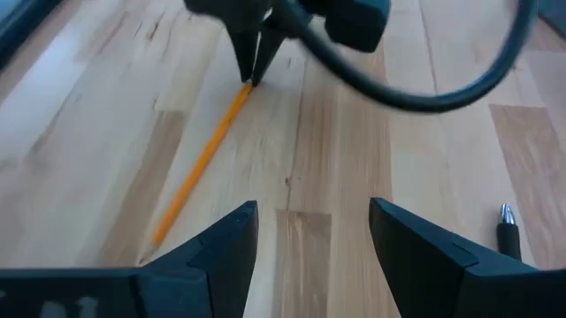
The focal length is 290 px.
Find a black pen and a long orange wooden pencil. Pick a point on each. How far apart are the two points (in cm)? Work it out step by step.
Black pen: pixel (508, 229), depth: about 18.6 cm
Long orange wooden pencil: pixel (186, 189), depth: about 22.0 cm
Difference across the image: about 22.4 cm
Depth difference = 22.0 - 18.6 = 3.4 cm
Total distance = sqrt(difference across the image^2 + depth difference^2) = sqrt(22.4^2 + 3.4^2) = 22.7 cm
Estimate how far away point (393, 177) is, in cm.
21.7
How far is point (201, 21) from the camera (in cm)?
32.7
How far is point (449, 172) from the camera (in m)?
0.216
